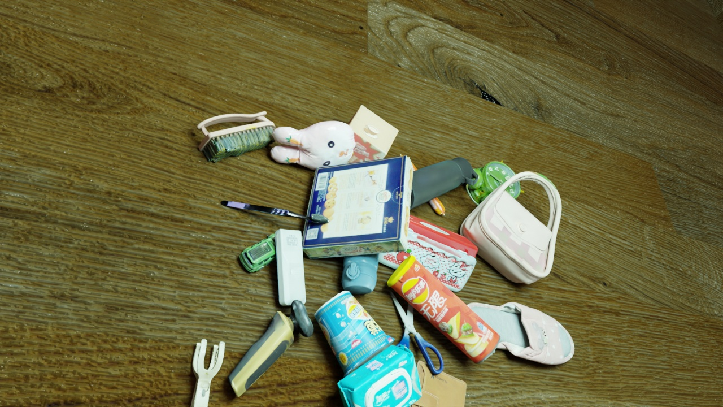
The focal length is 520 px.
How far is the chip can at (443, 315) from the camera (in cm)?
93.2
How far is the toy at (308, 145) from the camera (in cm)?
97.1
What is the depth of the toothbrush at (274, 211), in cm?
88.6
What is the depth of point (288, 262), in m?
0.84
